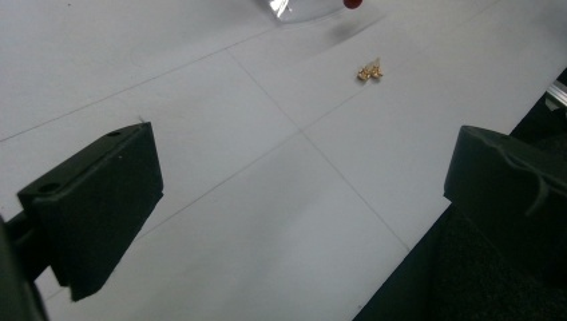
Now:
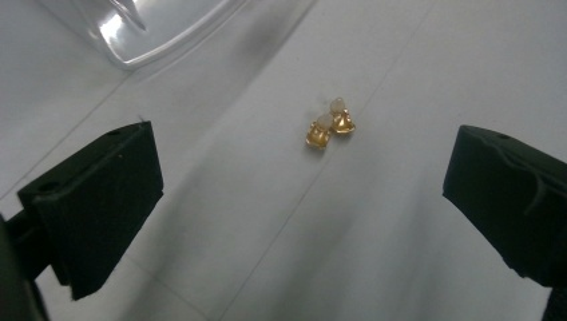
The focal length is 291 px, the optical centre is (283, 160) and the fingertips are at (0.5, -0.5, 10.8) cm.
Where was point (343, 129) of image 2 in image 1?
[376, 74]
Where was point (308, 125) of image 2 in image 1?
[360, 68]
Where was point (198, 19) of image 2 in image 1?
[314, 14]
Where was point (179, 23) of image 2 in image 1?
[306, 13]
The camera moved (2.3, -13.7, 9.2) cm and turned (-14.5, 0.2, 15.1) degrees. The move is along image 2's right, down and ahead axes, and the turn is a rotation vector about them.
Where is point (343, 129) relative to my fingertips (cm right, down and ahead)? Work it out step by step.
Match in image 1: (376, 74)
Lens distortion: small
Corrected for the turn = (376, 74) rotated by (14.5, -0.2, -15.1) degrees = (347, -39)
Disparity in y = -39 - 129 = -168 px
Pixels from centre = -39 - 160 = -199 px
Depth = (focal length * move down - pixels from centre * move ahead) / disparity = (291 * (-13.7) - (-199) * 9.2) / (-168) = (-3986.7 - (-1830.8)) / (-168) = -2155.9 / (-168) = 12.8 cm
Right of the camera = (x - centre x) * depth / focal length = (343 - 283) * 12.8 / 291 = 2.6 cm
Down from the camera = (y - centre y) * depth / focal length = (129 - 160) * 12.8 / 291 = -1.4 cm
Offset = (right, down, depth) - fingertips = (2.6, -1.4, 12.8) - (0.5, -0.5, 10.8) = (2.1, -0.9, 2.0) cm
If I closed now, would that point be between the fingertips? no
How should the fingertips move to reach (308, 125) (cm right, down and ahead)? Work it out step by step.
Match in image 1: (360, 68)
Lens distortion: small
Corrected for the turn = (360, 68) rotated by (14.5, -0.2, -15.1) degrees = (328, -41)
Disparity in y = -41 - 125 = -166 px
Pixels from centre = -41 - 160 = -201 px
Depth = (focal length * move down - pixels from centre * move ahead) / disparity = (291 * (-13.7) - (-201) * 9.2) / (-166) = (-3986.7 - (-1849.2)) / (-166) = -2137.5 / (-166) = 12.9 cm
Right of the camera = (x - centre x) * depth / focal length = (308 - 283) * 12.9 / 291 = 1.1 cm
Down from the camera = (y - centre y) * depth / focal length = (125 - 160) * 12.9 / 291 = -1.6 cm
Offset = (right, down, depth) - fingertips = (1.1, -1.6, 12.9) - (0.5, -0.5, 10.8) = (0.6, -1.1, 2.1) cm
If I closed now, would that point be between the fingertips? no
